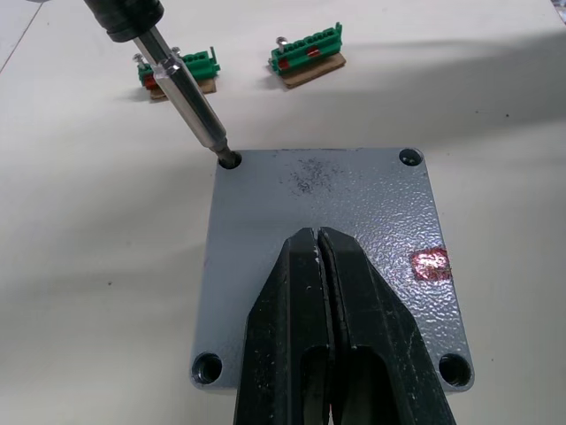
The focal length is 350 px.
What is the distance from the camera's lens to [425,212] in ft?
0.35

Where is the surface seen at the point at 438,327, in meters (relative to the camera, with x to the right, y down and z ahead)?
(0.039, 0.029, 0.088)

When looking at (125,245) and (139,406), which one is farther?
(125,245)

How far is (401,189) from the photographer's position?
110 millimetres

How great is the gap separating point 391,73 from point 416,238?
0.16 m

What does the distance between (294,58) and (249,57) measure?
37 mm

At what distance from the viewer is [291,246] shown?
88 mm

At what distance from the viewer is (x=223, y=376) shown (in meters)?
0.08

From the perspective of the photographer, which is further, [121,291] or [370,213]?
[121,291]

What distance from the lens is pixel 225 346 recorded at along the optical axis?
86mm

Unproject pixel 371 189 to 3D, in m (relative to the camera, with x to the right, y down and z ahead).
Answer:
(0.028, -0.007, 0.110)

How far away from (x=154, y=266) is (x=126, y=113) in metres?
0.11

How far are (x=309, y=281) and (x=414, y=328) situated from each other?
0.02 m

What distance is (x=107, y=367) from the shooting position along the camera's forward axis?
0.14 meters

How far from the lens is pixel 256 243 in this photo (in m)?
0.10

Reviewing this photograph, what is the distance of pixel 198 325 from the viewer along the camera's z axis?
3.56 inches

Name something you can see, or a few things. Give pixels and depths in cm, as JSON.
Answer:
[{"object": "flat grey square lid", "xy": [371, 203], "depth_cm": 10.7}]

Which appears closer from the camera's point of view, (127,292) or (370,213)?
(370,213)
